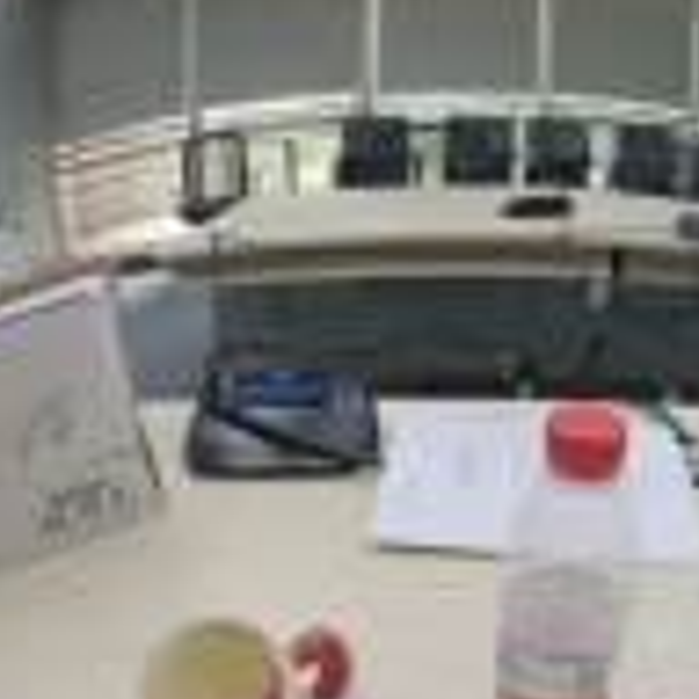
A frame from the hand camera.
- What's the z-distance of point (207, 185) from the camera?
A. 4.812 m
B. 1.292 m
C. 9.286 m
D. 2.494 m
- A
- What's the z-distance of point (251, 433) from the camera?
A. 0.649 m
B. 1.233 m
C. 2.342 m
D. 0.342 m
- A
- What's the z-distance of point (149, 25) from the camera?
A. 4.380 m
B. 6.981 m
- A
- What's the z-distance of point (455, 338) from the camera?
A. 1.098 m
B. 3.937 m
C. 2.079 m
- C
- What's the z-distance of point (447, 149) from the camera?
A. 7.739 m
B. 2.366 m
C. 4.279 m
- C
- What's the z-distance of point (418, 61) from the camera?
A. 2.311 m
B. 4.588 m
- B
